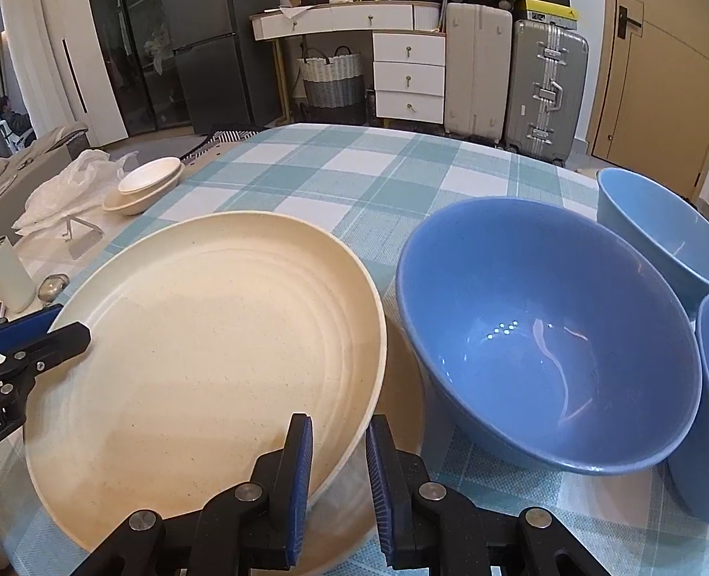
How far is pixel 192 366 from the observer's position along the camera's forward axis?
17.6 cm

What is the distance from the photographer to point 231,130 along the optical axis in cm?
220.8

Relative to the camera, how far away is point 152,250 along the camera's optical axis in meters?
0.21

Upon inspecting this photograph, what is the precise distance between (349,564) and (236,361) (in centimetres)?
12.9

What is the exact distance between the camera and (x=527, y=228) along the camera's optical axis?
22.2 centimetres

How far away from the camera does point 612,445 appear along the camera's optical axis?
0.14 m

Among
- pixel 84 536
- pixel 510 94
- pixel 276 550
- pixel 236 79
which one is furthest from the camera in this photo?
pixel 236 79

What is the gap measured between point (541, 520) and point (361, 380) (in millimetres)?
99

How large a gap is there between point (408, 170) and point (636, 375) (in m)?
0.38

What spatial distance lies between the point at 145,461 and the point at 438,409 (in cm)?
17.8

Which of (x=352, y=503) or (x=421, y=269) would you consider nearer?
(x=352, y=503)

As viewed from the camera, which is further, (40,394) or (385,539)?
(40,394)

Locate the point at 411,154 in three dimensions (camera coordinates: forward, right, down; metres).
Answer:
(0.496, 0.086, -0.203)

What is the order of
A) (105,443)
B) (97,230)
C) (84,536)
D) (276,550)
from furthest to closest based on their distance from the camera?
(97,230)
(105,443)
(84,536)
(276,550)

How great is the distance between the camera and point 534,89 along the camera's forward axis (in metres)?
1.43

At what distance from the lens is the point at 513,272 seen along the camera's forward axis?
0.761ft

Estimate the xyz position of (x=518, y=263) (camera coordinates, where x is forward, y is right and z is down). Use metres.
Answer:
(0.230, 0.117, -0.020)

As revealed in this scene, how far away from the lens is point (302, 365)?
6.66 inches

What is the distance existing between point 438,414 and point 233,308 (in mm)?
143

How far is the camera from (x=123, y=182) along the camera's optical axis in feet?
2.07

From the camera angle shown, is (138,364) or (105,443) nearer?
(105,443)

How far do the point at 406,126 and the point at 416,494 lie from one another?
2167 millimetres

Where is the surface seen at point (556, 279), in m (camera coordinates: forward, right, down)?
(0.224, 0.147, -0.011)
